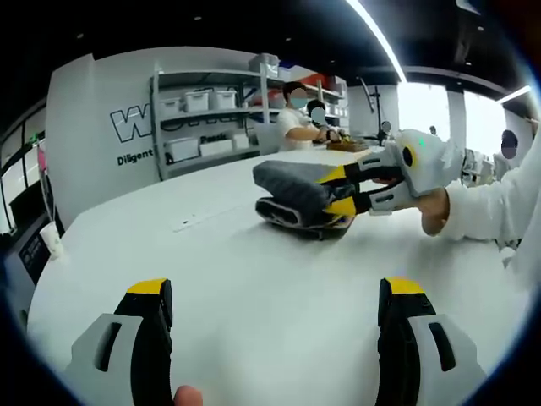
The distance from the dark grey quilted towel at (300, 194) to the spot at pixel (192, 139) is 221cm.
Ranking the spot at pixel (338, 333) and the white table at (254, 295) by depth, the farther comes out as the white table at (254, 295).
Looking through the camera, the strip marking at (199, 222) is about 35cm away.
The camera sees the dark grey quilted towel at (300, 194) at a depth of 25cm.
